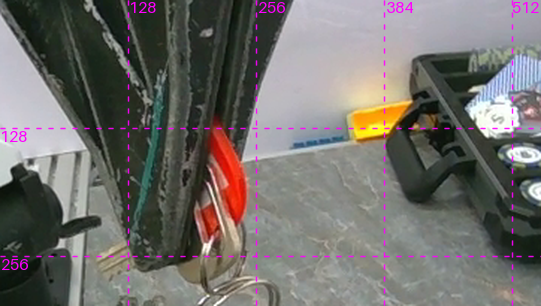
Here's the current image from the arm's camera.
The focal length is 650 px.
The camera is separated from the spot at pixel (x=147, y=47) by thirteen centimetres.
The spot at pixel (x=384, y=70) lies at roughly eighty-one centimetres from the camera.
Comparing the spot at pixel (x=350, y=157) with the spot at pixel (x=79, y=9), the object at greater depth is the spot at pixel (x=350, y=157).
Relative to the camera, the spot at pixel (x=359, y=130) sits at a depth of seventy-nine centimetres.
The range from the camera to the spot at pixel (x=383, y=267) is fifty-six centimetres.
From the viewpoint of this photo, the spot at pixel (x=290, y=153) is seventy-four centimetres away.
